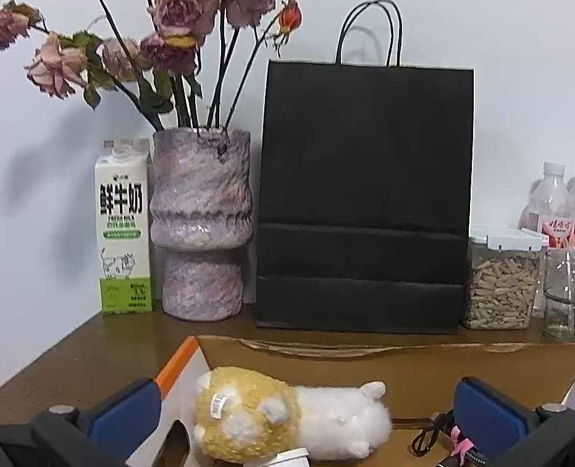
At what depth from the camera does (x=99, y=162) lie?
57.9 cm

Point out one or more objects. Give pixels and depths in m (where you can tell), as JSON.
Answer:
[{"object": "open cardboard box", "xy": [393, 357], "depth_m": 0.332}, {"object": "glass", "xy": [571, 293]}, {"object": "milk carton", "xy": [124, 237], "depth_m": 0.591}, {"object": "black cable", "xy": [432, 432]}, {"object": "brown desk", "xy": [65, 373], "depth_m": 0.415}, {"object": "black paper bag", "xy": [365, 200], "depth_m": 0.545}]

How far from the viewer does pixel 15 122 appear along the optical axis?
689 millimetres

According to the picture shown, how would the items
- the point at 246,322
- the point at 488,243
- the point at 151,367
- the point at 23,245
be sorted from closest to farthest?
the point at 151,367 → the point at 488,243 → the point at 246,322 → the point at 23,245

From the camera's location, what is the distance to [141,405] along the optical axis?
0.398ft

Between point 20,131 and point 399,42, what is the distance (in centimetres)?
63.3

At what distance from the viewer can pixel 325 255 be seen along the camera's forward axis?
555 millimetres

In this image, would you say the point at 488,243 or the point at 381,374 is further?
the point at 488,243

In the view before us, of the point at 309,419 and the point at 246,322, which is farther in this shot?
the point at 246,322

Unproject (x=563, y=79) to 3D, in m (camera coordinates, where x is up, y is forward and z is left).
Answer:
(0.247, 0.595, -0.422)

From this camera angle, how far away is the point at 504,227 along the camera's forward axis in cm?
62.4

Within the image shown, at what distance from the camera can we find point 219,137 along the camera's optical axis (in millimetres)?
540

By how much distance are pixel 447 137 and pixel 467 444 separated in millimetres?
362

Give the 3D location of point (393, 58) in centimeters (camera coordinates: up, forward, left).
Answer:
(25.5, 62.1, -14.9)

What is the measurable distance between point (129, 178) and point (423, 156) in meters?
0.375

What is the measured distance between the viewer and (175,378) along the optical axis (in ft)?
0.916

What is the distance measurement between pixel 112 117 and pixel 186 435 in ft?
1.826

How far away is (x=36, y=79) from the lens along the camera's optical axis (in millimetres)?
433
